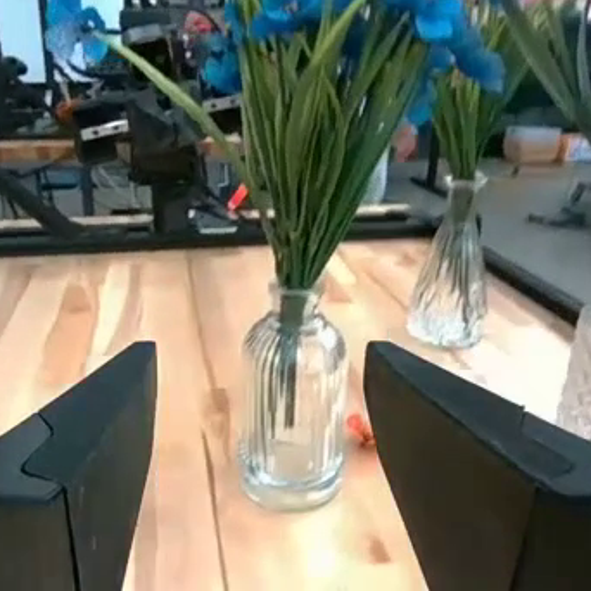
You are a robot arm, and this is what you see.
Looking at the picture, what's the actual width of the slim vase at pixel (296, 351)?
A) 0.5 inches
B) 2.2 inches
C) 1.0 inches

B)

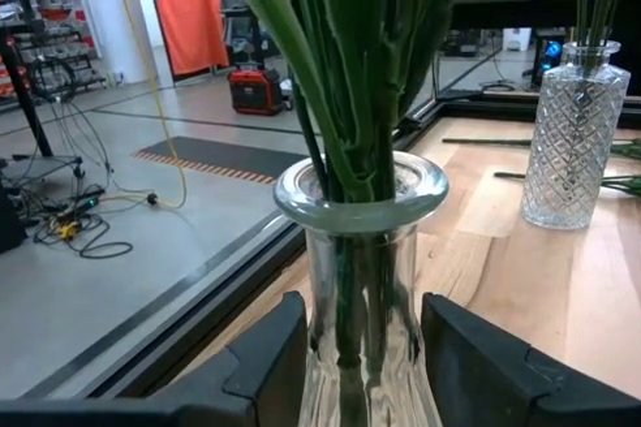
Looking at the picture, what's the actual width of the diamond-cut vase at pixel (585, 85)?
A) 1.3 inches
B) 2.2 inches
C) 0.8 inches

B)

